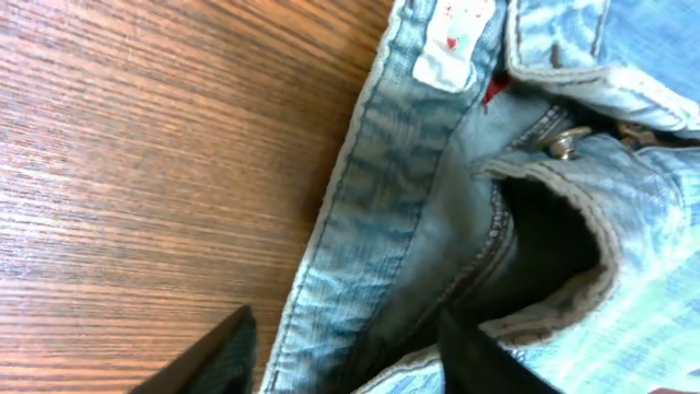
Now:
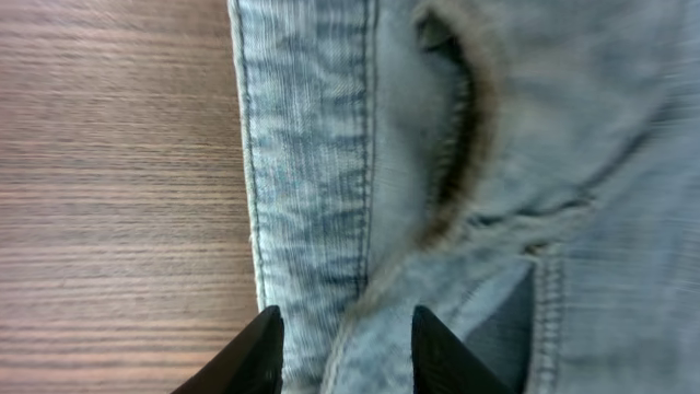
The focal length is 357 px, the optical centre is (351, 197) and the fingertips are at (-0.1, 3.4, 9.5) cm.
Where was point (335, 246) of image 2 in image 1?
[356, 309]
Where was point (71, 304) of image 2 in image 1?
[77, 342]
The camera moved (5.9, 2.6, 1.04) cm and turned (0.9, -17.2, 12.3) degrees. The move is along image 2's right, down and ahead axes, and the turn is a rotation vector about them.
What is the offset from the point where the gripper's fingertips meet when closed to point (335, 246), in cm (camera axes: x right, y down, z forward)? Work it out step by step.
Match in image 1: (356, 309)
Lens distortion: small
Corrected for the turn = (356, 309) rotated by (-0.9, 17.2, -12.3) degrees = (493, 306)
Disparity in x = 493 − 335 = 158 px
Pixels from centre = 493 − 351 = 142 px
Depth = (focal length × move right − pixels from centre × move ahead) / disparity = (357 × 5.9 − 142 × 1.04) / 158 = (2106.3 − 147.68) / 158 = 1958.62 / 158 = 12.4 cm
Right of the camera = (x − centre x) × depth / focal length = (335 − 351) × 12.4 / 357 = -0.6 cm
Down from the camera = (y − centre y) × depth / focal length = (246 − 197) × 12.4 / 357 = 1.7 cm
From the fingertips = (right, down, depth) − fingertips = (-0.6, 1.7, 12.4) − (-0.1, 3.4, 9.5) = (-0.5, -1.7, 2.9) cm
Between the fingers? no
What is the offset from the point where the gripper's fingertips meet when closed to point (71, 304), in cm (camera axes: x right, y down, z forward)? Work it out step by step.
Match in image 1: (77, 342)
Lens distortion: small
Corrected for the turn = (77, 342) rotated by (-0.9, 17.2, -12.3) degrees = (247, 364)
Disparity in x = 247 − 71 = 176 px
Pixels from centre = 247 − 351 = -104 px
Depth = (focal length × move right − pixels from centre × move ahead) / disparity = (357 × 5.9 − (-104) × 1.04) / 176 = (2106.3 − (-108.16)) / 176 = 2214.46 / 176 = 12.6 cm
Right of the camera = (x − centre x) × depth / focal length = (71 − 351) × 12.6 / 357 = -9.9 cm
Down from the camera = (y − centre y) × depth / focal length = (304 − 197) × 12.6 / 357 = 3.8 cm
From the fingertips = (right, down, depth) − fingertips = (-9.9, 3.8, 12.6) − (-0.1, 3.4, 9.5) = (-9.8, 0.4, 3.1) cm
Between the fingers? no
